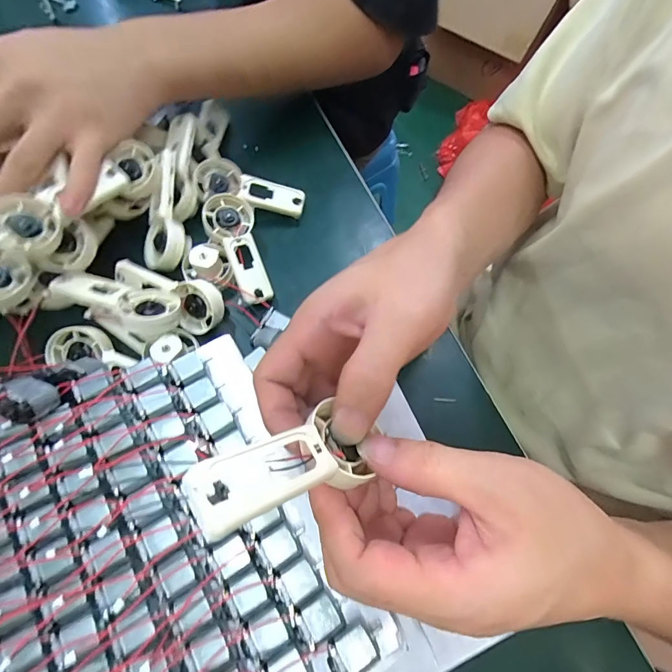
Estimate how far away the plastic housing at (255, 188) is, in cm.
34.0
